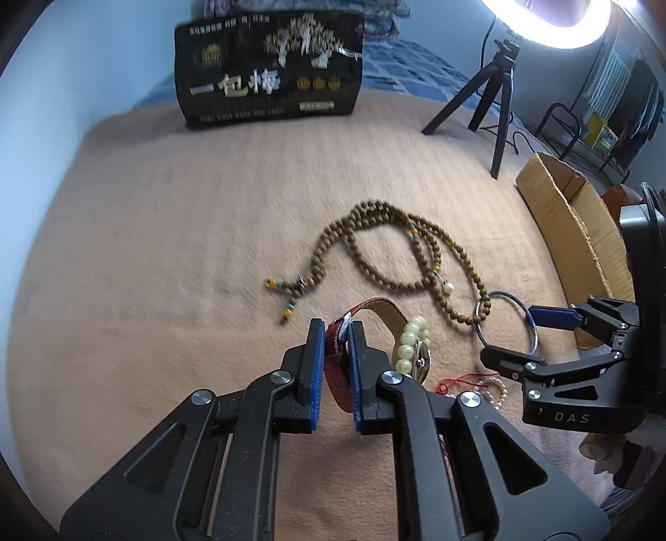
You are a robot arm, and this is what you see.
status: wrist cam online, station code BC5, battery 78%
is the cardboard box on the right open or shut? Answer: The cardboard box is open.
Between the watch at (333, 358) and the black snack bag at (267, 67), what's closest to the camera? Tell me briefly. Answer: The nearer one is the watch.
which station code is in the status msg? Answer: Station code BC5
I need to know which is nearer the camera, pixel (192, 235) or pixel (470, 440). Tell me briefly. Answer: Pixel (470, 440), it seems.
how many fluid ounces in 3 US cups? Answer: 3 US cups is 24 US fluid ounces.
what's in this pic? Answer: A robot gripper holds a watch with a red strap over a tan cloth-covered surface with beaded jewelry, a black printed bag, a cardboard box and a lit ring light on a tripod, with a second gripper at the right.
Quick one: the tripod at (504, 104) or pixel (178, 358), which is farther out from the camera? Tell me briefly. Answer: That would be the tripod at (504, 104).
